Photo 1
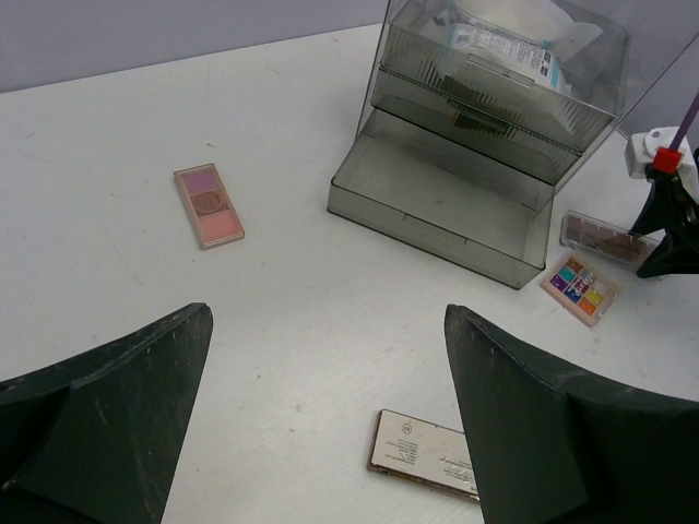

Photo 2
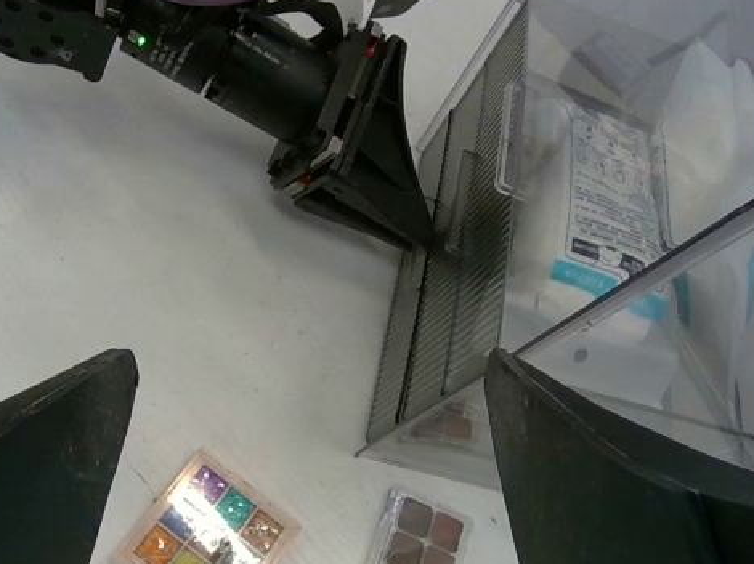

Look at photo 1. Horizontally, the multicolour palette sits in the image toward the right.
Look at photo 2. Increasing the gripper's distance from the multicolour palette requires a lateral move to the right.
